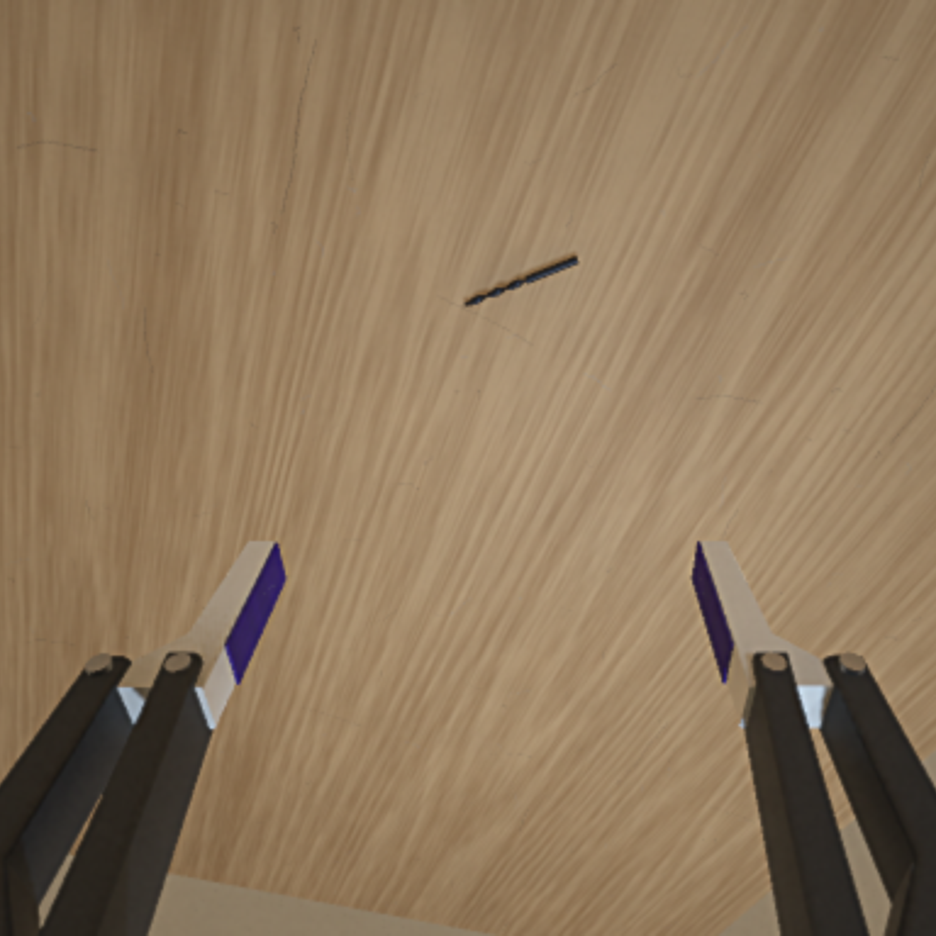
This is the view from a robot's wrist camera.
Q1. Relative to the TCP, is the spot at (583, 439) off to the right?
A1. yes

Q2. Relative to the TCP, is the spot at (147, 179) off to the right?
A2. no

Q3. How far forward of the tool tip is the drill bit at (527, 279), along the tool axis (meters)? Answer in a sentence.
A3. In the pointing direction, the distance still to close between the jaws and the drill bit at (527, 279) is 0.237 meters.

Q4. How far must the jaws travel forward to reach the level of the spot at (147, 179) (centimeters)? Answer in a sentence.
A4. The gripper's remaining advance to be level with the spot at (147, 179) is 24.2 centimeters.

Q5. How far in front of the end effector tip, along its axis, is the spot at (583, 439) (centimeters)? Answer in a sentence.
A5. To be level with the spot at (583, 439), the gripper must still advance 24.5 centimeters.

